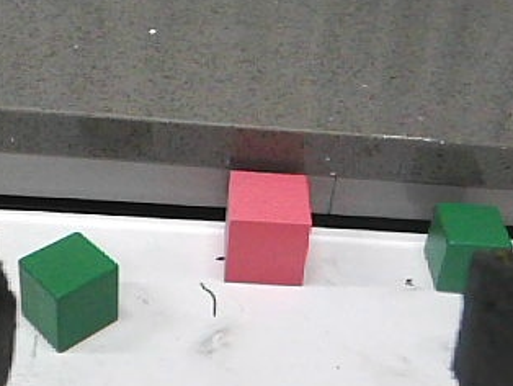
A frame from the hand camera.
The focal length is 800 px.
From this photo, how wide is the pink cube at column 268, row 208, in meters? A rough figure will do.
Roughly 0.06 meters.
